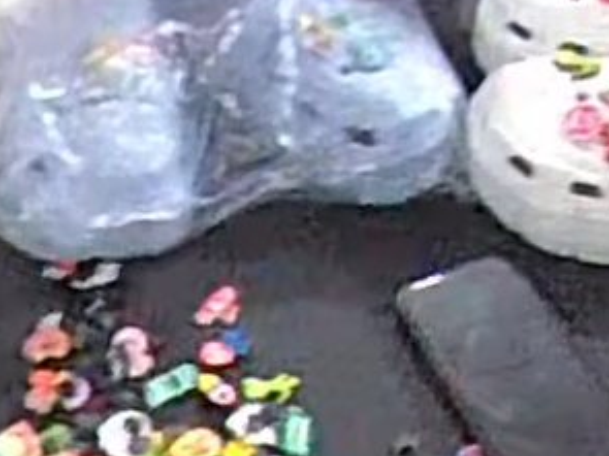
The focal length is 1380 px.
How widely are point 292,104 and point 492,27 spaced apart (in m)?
0.16

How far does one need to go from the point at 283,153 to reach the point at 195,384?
0.480ft

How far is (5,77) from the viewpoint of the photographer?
0.75 m

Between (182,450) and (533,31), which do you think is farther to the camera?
(533,31)

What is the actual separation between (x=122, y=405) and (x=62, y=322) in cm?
7.0

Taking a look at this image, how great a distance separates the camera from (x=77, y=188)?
2.521ft

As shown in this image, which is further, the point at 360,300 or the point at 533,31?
the point at 533,31

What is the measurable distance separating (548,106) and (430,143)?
0.07m

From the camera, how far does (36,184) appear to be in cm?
76.2

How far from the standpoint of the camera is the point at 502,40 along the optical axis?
88.6cm

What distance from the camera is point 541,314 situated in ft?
2.60

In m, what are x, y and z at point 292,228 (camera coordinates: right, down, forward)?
(-0.007, 0.000, 0.819)

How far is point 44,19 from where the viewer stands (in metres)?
0.77

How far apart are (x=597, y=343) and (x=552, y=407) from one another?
52mm

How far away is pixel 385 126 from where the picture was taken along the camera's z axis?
814 millimetres

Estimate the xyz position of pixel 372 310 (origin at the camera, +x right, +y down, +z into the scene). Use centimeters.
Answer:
(3.9, 4.8, 79.6)

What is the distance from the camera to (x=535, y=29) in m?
0.88

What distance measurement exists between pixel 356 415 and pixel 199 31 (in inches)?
9.26

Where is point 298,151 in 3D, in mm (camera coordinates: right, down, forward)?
(-4, -45, 809)

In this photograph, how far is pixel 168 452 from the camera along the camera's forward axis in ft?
2.41
